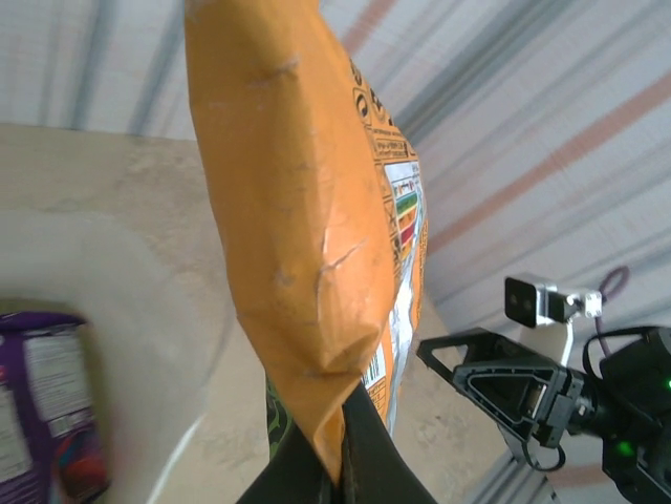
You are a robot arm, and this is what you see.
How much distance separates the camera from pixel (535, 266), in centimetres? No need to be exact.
78 centimetres
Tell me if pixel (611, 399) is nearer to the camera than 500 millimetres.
Yes
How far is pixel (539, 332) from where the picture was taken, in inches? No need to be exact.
14 inches
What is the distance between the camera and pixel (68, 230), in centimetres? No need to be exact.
26 centimetres
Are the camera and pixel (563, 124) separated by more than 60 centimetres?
Yes
